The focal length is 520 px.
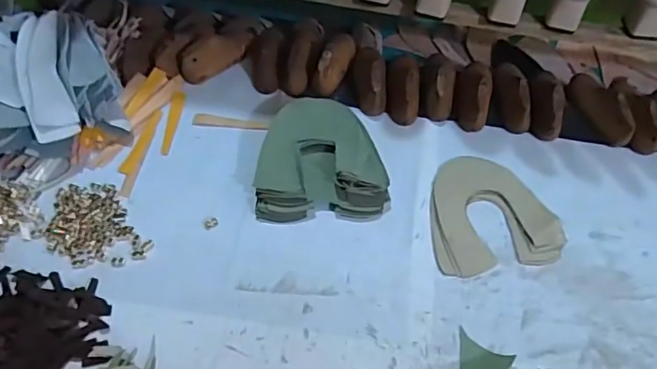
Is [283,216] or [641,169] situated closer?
[283,216]

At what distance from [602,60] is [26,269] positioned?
3.672ft

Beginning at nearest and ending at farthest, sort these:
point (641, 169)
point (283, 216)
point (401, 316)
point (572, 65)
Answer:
point (401, 316) → point (283, 216) → point (641, 169) → point (572, 65)

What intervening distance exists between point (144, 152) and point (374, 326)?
1.333 feet

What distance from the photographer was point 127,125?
744mm

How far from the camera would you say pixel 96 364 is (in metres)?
0.567

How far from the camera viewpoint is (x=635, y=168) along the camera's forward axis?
2.502ft

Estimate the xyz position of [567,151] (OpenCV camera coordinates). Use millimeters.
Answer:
(353, -48, 769)

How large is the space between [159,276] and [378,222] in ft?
0.922

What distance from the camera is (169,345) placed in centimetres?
58.4

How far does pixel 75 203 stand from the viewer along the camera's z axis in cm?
68.5

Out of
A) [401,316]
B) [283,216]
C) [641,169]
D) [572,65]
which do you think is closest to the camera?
[401,316]

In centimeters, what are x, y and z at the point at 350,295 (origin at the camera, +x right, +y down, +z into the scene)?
(2.6, 13.3, 62.7)

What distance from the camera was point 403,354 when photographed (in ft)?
1.932

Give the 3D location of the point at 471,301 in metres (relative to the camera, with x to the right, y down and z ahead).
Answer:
(0.173, 0.142, 0.631)

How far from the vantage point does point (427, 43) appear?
1102 mm

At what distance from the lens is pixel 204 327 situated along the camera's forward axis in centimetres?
59.8

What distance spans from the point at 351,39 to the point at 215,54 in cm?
22.5

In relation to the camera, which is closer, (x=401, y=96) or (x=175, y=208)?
(x=175, y=208)

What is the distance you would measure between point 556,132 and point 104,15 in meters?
0.805

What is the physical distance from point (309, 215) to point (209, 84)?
0.285m

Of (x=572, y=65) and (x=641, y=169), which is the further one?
(x=572, y=65)

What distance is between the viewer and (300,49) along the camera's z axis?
81.9 centimetres
